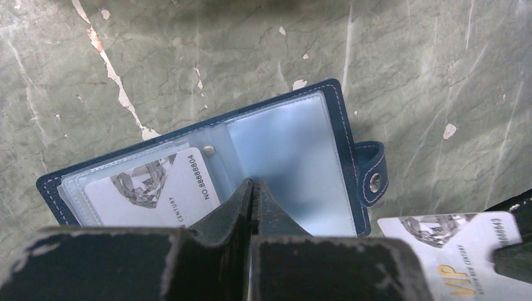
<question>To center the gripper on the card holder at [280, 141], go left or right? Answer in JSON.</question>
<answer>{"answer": "right"}</answer>
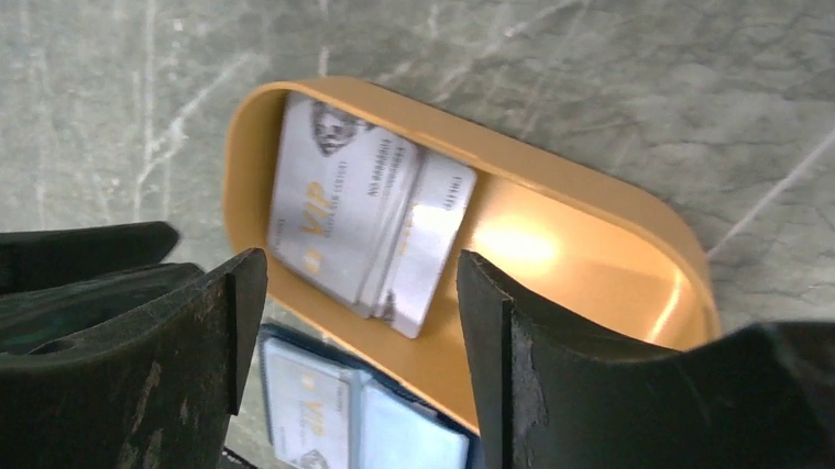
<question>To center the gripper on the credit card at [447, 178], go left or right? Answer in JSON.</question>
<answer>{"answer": "right"}</answer>
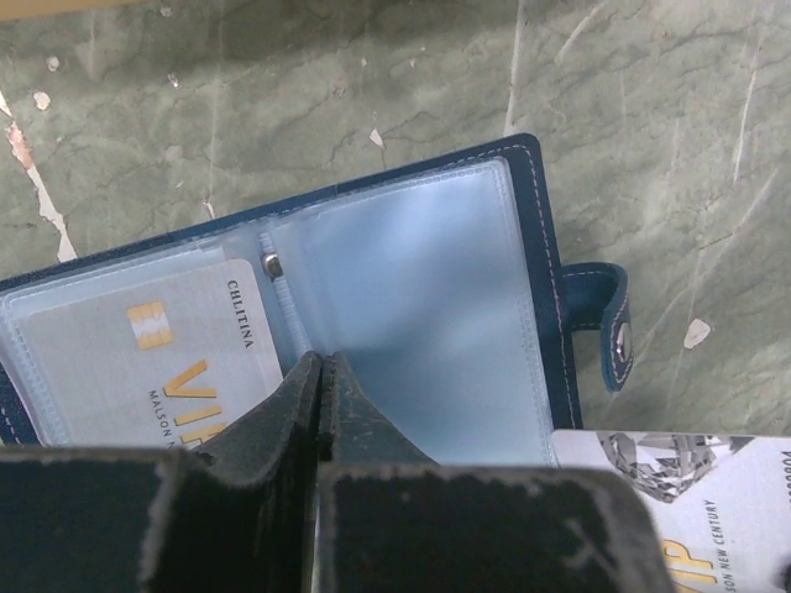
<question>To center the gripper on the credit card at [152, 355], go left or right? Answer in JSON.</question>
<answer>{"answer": "left"}</answer>
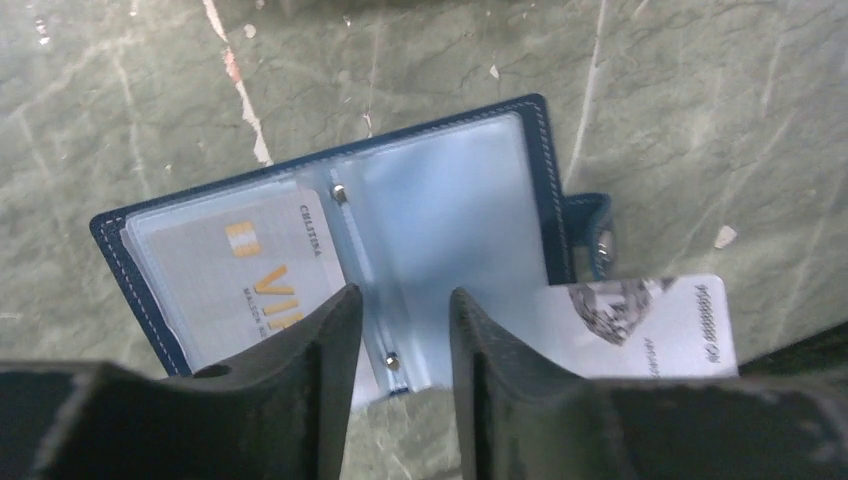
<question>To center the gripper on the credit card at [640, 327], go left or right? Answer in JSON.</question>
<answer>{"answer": "right"}</answer>
